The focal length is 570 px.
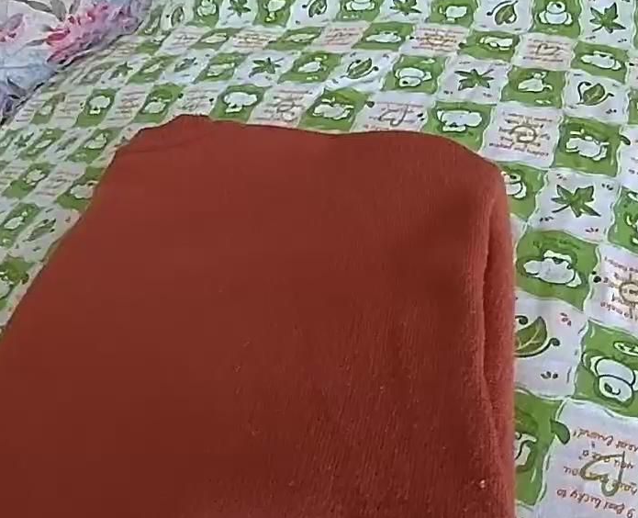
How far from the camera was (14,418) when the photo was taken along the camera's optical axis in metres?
0.197

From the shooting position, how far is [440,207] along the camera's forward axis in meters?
0.230

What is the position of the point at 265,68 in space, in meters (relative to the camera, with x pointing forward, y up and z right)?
(0.423, 0.151, -0.040)

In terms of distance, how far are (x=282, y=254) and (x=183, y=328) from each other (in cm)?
5.2

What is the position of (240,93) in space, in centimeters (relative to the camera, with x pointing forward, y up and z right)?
(40.8, 12.7, -5.8)

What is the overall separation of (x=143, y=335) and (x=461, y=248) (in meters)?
0.129

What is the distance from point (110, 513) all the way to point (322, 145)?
212 mm

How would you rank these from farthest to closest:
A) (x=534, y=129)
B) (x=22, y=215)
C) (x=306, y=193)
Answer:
(x=22, y=215) > (x=534, y=129) > (x=306, y=193)

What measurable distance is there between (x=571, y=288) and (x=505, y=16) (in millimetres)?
264

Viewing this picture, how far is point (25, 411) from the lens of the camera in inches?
7.83

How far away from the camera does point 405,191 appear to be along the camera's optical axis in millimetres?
244

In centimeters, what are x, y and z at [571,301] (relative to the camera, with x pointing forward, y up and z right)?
(23.4, -1.5, 11.3)

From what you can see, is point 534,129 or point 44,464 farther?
point 534,129

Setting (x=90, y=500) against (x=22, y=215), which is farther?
(x=22, y=215)

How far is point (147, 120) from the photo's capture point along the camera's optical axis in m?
0.432

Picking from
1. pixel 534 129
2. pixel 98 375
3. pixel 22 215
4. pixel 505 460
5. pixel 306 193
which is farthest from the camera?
pixel 22 215

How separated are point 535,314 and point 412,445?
104 millimetres

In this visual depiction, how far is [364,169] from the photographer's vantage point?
0.875ft

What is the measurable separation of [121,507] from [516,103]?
30.9 cm

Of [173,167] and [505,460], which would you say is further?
[173,167]

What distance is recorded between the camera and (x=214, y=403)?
0.186 meters

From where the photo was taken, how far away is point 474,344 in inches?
6.91

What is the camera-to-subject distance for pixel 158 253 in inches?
10.06
